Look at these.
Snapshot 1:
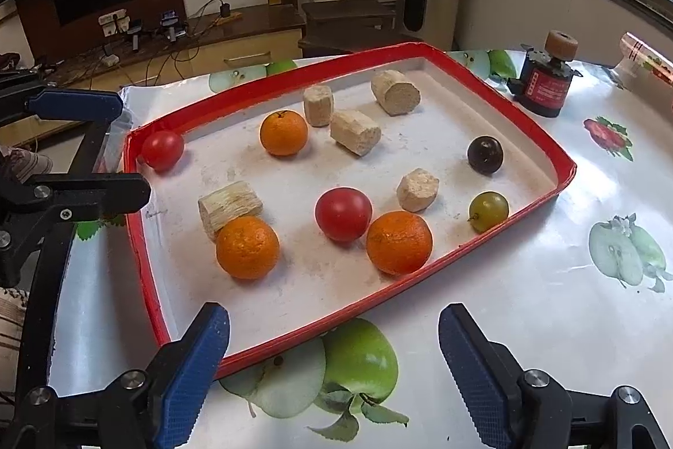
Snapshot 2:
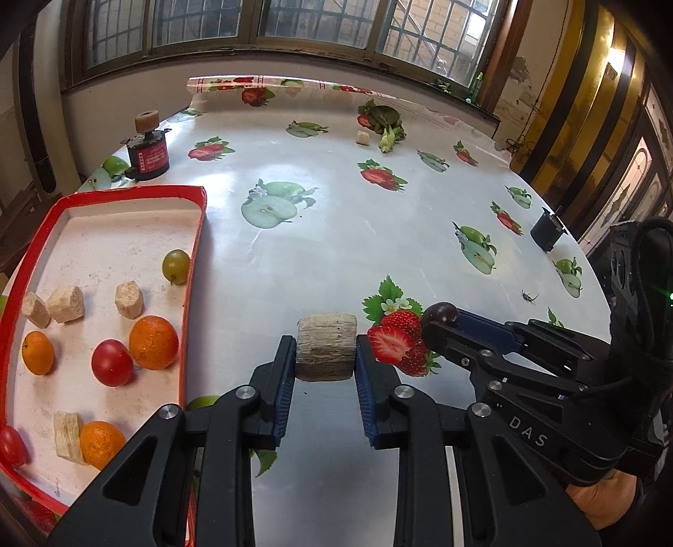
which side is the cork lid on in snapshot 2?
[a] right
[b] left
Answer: b
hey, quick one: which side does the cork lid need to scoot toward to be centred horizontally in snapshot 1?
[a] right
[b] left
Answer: b
